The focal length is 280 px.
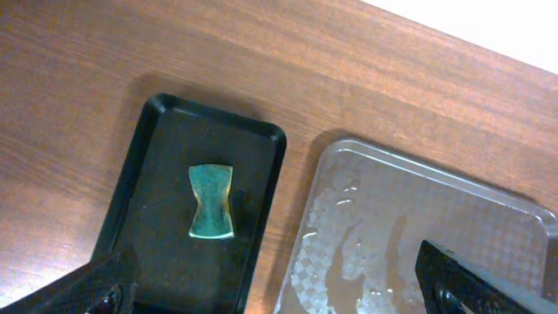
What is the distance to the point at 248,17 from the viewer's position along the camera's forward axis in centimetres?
43.7

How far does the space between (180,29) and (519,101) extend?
56.9 centimetres

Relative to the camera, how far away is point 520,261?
1.421 feet

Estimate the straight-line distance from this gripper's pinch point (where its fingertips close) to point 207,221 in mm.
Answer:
279

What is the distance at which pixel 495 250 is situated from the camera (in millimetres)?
431

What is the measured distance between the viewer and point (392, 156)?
42.9 cm

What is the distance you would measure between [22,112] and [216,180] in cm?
27.9

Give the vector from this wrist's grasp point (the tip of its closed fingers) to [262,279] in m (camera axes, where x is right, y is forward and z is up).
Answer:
(-0.023, 0.286, -0.130)

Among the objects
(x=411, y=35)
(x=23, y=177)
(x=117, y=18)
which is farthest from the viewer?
(x=411, y=35)

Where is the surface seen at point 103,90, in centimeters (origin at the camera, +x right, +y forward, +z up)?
(-24.8, 39.2, 9.5)

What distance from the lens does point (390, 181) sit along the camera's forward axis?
0.425 m

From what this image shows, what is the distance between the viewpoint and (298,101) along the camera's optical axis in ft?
1.401

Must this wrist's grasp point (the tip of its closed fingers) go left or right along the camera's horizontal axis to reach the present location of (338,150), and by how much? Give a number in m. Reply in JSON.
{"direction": "right", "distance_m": 0.087}

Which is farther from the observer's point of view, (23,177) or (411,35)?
(411,35)

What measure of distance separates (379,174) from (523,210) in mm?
247

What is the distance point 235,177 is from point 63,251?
0.236 metres

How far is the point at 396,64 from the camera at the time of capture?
1.506 feet

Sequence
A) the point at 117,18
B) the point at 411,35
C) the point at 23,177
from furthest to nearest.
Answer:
the point at 411,35, the point at 117,18, the point at 23,177

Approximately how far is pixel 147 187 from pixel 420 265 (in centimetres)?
36.1

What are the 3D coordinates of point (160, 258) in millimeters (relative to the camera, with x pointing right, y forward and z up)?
(-156, 366, -131)

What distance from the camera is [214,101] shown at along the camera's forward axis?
1.346ft

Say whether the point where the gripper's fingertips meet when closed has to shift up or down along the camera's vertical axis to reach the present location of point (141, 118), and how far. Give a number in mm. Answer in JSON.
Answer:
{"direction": "up", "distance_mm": 84}

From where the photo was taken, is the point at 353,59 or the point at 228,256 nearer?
the point at 228,256

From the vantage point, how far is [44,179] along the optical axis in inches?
14.37

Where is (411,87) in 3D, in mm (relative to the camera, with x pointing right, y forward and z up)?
(213, 456, 114)

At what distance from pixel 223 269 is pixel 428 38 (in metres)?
0.488

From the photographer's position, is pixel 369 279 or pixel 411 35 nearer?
pixel 369 279
